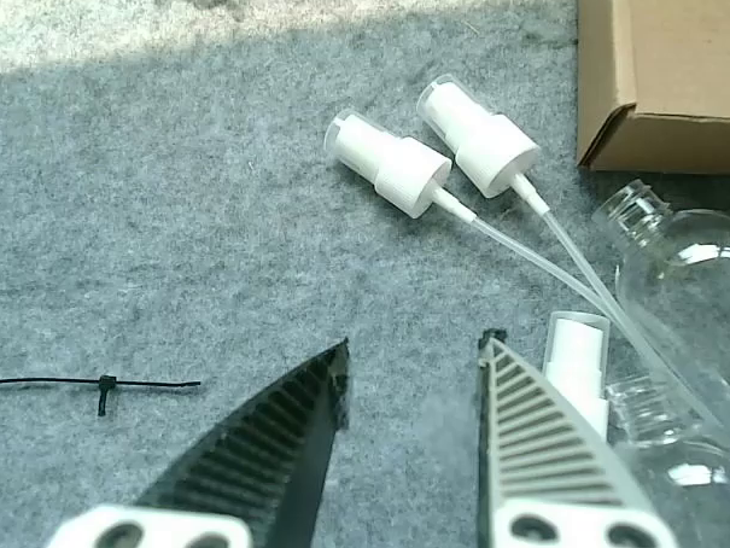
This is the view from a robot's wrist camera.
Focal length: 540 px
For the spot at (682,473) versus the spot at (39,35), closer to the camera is the spot at (682,473).
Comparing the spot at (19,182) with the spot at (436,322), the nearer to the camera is the spot at (436,322).
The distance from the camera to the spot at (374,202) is 19.9 centimetres.
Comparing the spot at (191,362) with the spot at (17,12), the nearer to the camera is the spot at (191,362).
